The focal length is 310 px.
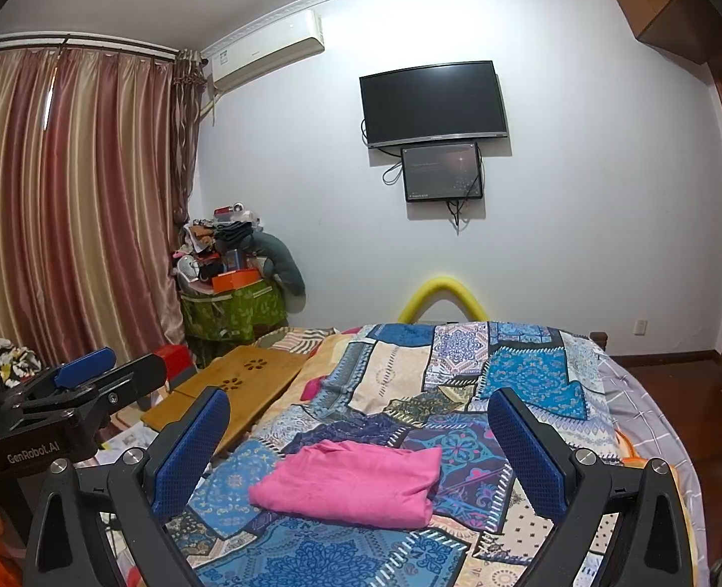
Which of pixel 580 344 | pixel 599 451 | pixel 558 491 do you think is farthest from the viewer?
pixel 580 344

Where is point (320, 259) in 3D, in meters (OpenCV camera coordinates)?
(-0.242, -0.208, 1.860)

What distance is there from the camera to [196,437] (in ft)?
0.27

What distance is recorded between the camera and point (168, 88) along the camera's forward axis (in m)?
1.55

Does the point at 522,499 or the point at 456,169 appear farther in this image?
the point at 456,169

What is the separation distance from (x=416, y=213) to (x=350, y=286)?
0.58m

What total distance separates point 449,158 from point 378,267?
72.6 centimetres

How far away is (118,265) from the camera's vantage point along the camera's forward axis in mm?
1341

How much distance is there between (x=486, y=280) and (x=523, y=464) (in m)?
1.60

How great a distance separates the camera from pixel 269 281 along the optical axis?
1.85 m

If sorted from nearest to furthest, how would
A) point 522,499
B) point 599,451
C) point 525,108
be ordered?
point 522,499 < point 599,451 < point 525,108

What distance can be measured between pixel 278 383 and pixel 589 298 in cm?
160.0

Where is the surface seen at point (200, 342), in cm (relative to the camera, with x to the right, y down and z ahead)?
(-105.4, 31.7, 182.6)

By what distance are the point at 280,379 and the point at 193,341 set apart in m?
1.30

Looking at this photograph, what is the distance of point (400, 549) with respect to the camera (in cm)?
24.7

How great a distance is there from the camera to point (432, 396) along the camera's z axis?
2.224 feet

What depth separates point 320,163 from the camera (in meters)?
1.70

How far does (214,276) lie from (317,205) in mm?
747

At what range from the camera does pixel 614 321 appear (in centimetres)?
132.6

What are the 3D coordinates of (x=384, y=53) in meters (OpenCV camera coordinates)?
(0.139, -1.380, 1.383)

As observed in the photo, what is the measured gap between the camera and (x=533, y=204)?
4.462ft

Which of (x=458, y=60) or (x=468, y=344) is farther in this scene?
(x=458, y=60)
